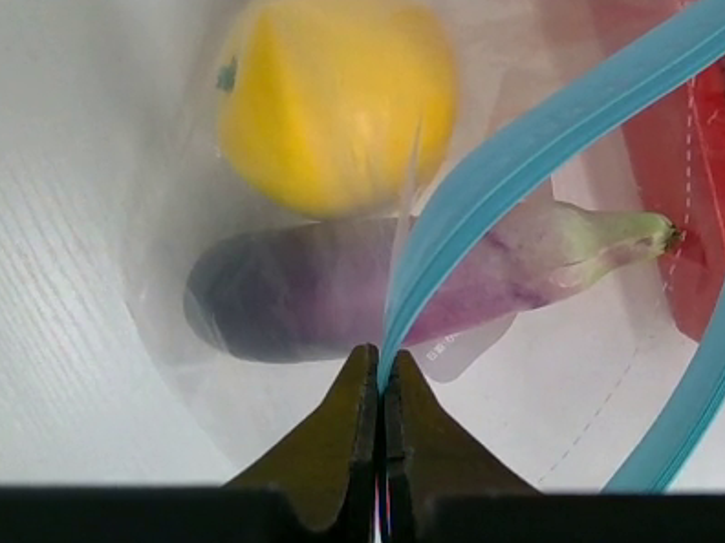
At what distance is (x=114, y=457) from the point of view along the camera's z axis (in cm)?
29.5

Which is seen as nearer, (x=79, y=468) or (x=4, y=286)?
(x=4, y=286)

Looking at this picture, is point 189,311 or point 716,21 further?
point 189,311

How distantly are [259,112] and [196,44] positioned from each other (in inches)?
2.75

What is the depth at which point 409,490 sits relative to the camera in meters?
0.08

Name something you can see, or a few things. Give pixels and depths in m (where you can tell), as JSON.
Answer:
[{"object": "yellow fruit", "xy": [335, 92], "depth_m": 0.213}, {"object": "eggplant", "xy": [339, 287]}]

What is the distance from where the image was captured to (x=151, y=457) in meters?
0.30

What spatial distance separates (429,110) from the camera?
22.4 cm

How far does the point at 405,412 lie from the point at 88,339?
0.685 feet

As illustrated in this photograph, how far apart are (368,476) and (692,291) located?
26.6 centimetres

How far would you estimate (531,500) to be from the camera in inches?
1.30

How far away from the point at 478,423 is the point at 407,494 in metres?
0.27

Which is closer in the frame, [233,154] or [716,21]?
[716,21]

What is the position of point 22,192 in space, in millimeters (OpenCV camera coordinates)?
(-122, -28, 262)

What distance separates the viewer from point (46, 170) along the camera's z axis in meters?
0.26

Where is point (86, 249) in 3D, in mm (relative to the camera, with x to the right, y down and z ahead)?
(-103, -8, 272)

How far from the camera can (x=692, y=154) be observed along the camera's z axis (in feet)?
0.83

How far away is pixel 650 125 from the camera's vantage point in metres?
0.29
